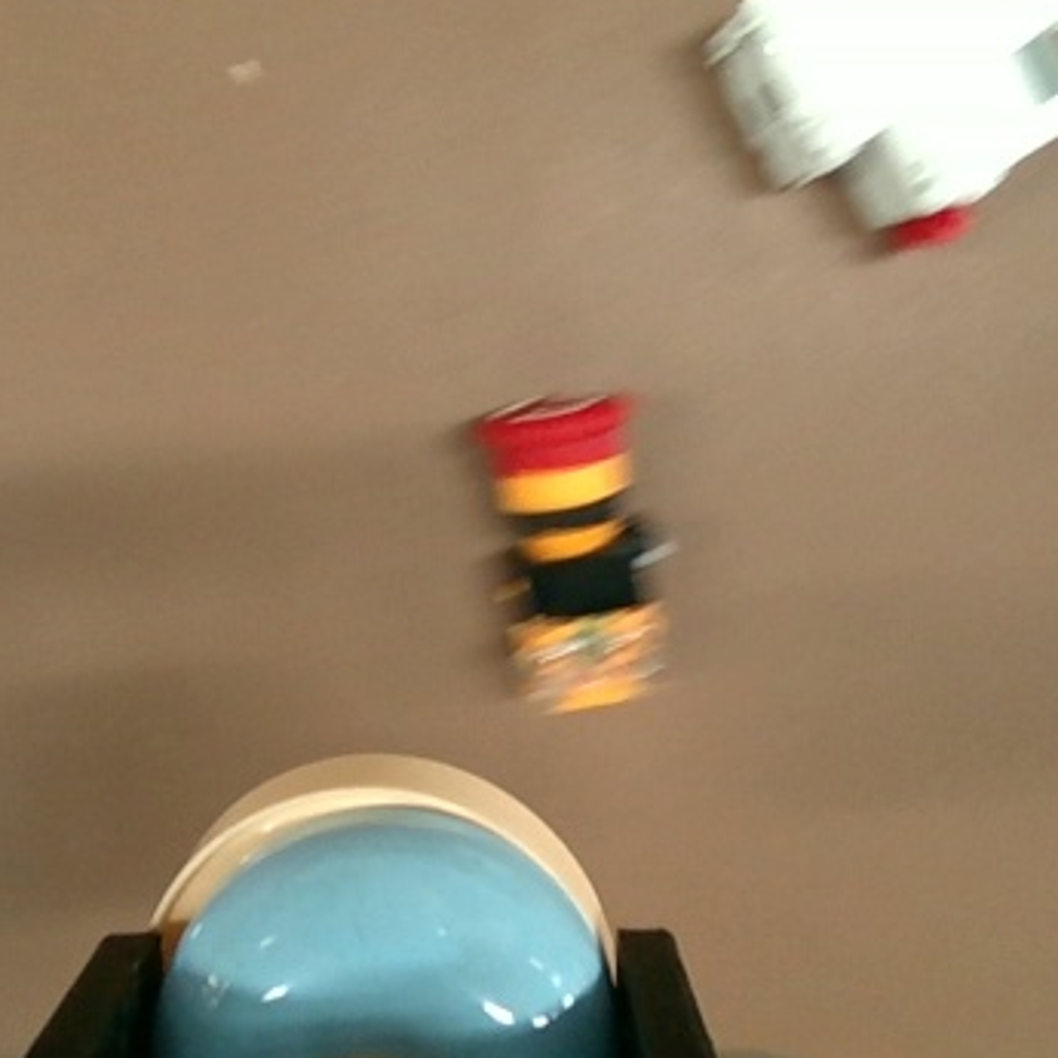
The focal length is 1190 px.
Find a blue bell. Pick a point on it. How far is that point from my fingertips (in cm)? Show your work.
Where the fingertips would meet: pixel (386, 982), depth ~ 16.4 cm
Blue bell: pixel (375, 1041), depth ~ 12.6 cm
Ahead = object depth - fingertip depth = 12.6 - 16.4 = -3.8 cm
Right of the fingertips ~ 0.1 cm
Down from the fingertips ~ -0.7 cm
Straight-line distance = sqrt(ahead**2 + right**2 + down**2) = sqrt((-3.8)**2 + 0.1**2 + (-0.7)**2) = 3.9 cm
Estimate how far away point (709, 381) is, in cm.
31.9
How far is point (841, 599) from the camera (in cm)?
33.0
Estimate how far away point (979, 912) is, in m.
0.346
